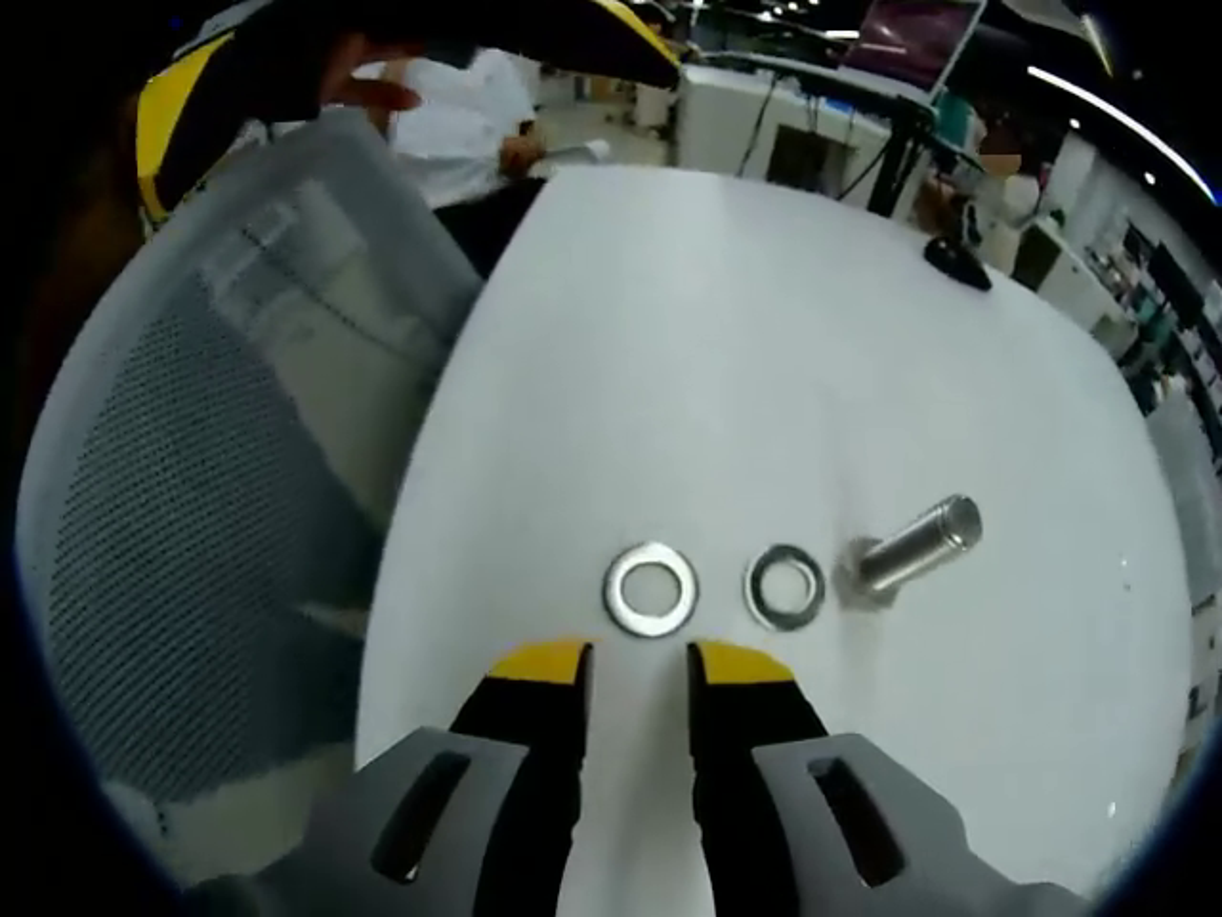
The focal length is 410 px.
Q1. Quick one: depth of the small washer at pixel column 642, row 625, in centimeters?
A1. Around 14 centimeters.

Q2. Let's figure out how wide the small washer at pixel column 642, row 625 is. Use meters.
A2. Maybe 0.03 meters.

